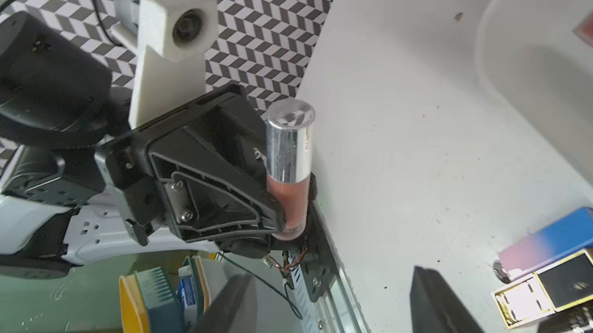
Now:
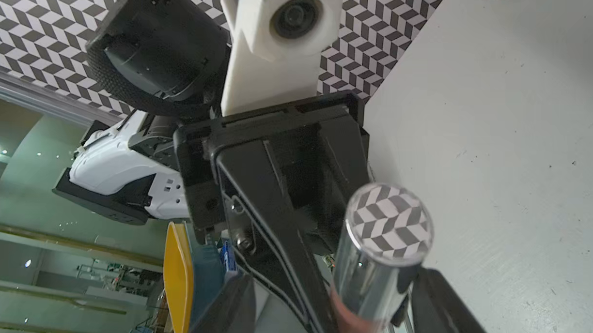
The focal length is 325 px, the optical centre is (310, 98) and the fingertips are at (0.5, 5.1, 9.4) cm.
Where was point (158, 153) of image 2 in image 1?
[33, 192]
